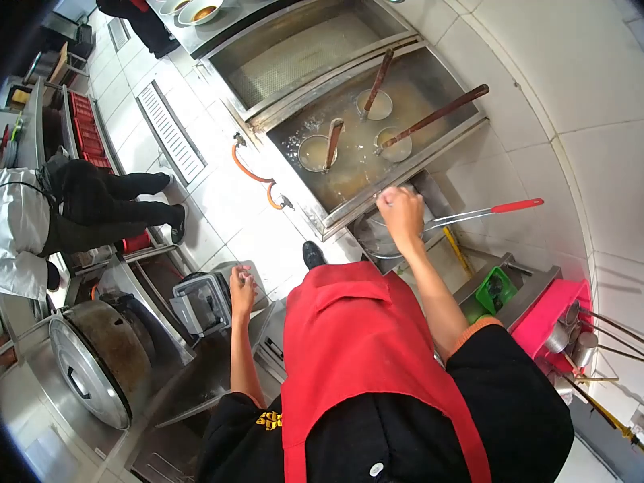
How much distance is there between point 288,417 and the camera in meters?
0.228

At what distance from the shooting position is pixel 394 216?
0.468 m

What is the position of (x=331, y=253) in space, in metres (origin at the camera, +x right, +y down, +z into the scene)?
(0.054, 0.069, 1.483)

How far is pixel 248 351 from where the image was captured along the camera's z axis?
481mm

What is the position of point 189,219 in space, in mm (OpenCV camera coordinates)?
(-867, -148, 1448)

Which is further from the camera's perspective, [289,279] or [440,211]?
[289,279]

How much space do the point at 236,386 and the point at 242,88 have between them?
0.821m

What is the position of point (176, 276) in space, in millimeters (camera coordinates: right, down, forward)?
(-959, 216, 1404)

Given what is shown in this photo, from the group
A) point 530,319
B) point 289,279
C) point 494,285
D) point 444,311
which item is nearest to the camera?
point 444,311

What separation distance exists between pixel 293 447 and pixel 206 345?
4.954ft

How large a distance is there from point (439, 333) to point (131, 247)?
1512 millimetres

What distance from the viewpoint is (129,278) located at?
875 millimetres

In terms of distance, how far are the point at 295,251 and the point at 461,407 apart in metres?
1.431

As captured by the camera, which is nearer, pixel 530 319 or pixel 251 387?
pixel 251 387

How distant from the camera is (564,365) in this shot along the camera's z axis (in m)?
0.513

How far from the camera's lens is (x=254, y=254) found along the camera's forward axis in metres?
1.499

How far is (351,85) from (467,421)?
72.3cm

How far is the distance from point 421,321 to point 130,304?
116.3 centimetres

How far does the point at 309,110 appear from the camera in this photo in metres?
0.577

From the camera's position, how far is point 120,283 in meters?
0.857

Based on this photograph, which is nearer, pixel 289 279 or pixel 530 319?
pixel 530 319

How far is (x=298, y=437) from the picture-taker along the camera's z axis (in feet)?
0.627

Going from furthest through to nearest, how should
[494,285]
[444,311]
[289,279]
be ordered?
[289,279], [494,285], [444,311]
